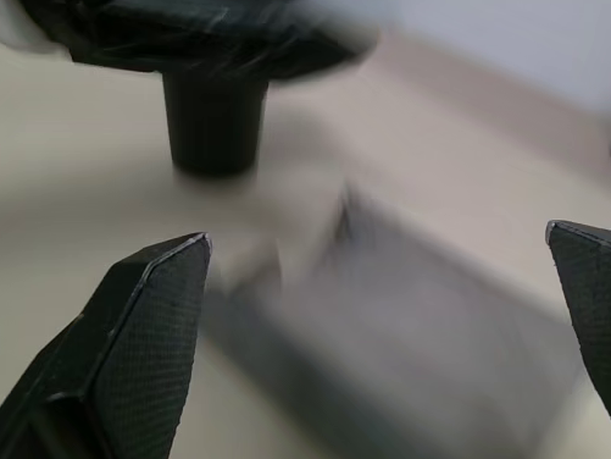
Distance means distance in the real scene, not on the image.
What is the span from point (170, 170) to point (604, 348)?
305 mm

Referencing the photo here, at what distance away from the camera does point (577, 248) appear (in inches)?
3.47

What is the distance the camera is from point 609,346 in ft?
0.25

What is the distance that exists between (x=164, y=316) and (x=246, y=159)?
26.0 centimetres

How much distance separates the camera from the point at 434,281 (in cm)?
26.3

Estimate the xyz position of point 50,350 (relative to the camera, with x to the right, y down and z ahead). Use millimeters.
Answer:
(-33, 16, 64)

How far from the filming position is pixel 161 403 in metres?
0.08

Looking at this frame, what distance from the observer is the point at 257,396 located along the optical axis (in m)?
0.20

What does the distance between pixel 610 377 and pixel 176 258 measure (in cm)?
7.6

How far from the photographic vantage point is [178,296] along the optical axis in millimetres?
86

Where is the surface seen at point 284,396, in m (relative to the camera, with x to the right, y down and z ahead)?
(-0.008, 0.068, 0.198)

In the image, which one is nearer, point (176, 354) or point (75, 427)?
point (75, 427)

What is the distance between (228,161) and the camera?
323mm

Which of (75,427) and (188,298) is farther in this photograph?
(188,298)

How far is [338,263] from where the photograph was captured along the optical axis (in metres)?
0.27

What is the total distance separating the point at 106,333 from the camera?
64mm

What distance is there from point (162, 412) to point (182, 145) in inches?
10.22

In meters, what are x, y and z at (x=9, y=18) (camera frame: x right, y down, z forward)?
(-0.106, -0.076, 0.175)
